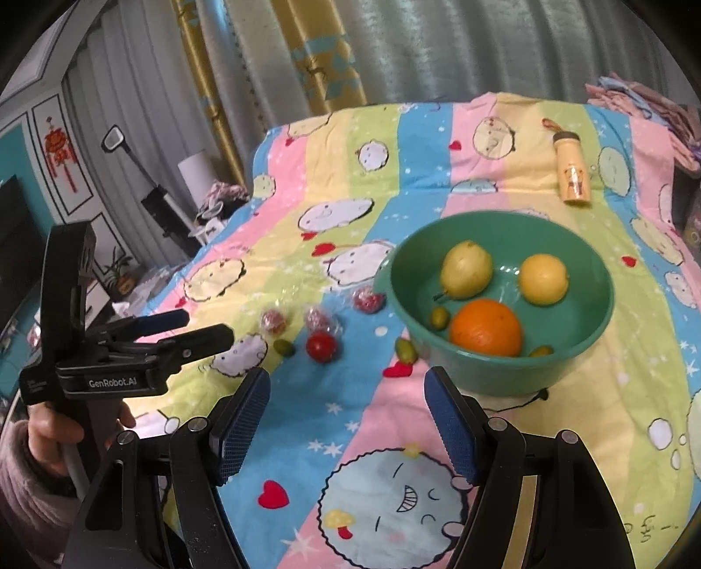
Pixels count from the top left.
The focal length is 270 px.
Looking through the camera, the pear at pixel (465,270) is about 25.5 centimetres away.
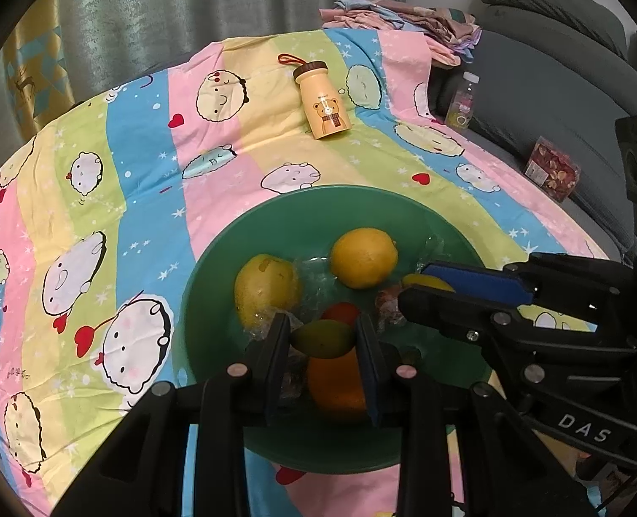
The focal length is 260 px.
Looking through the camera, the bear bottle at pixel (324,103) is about 37.2 centimetres away.
